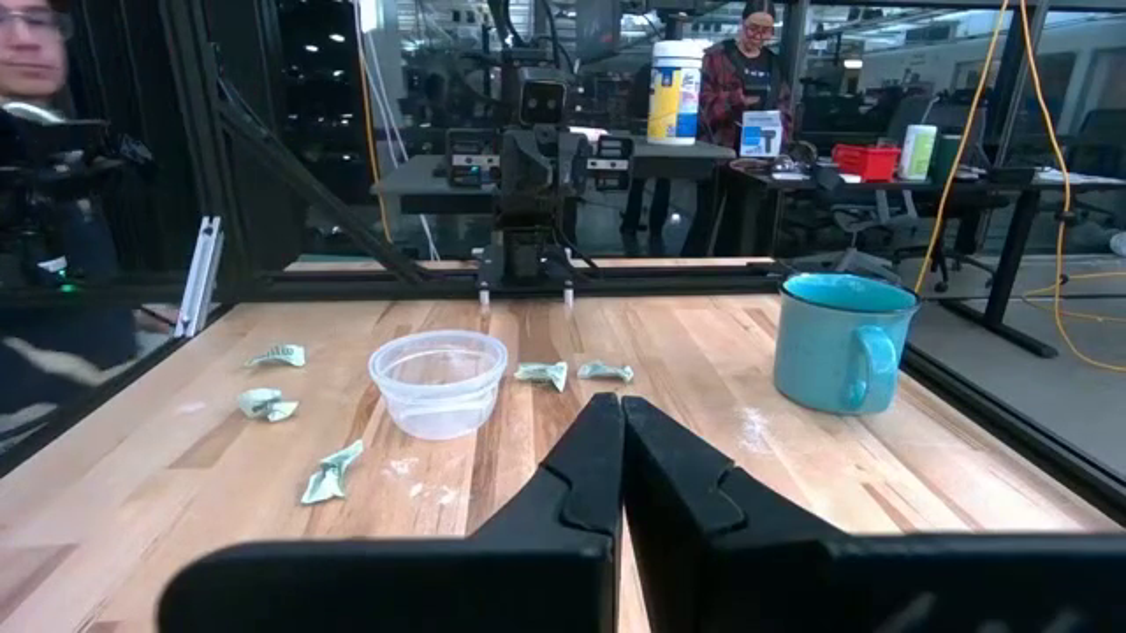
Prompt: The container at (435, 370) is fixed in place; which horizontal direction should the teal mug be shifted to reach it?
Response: left

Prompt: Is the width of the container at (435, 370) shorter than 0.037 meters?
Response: No.

